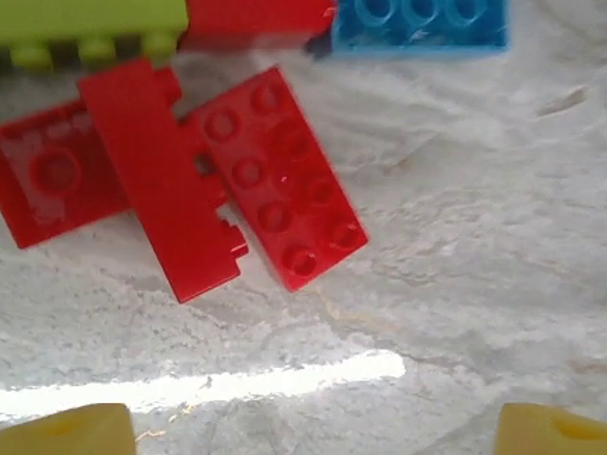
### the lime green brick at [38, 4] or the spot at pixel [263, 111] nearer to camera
The lime green brick at [38, 4]

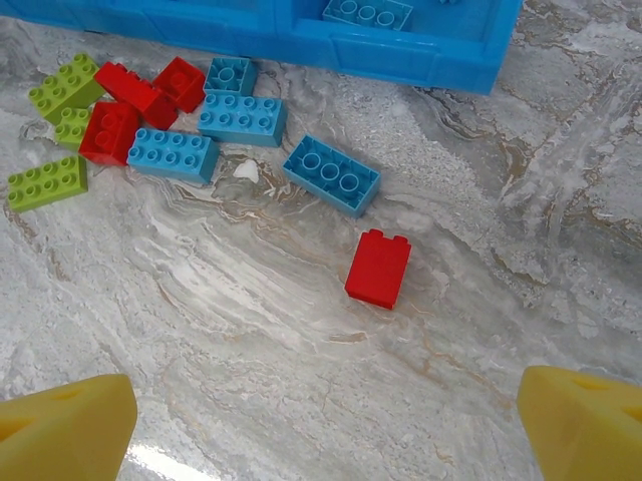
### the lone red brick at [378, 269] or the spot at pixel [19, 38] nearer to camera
The lone red brick at [378, 269]

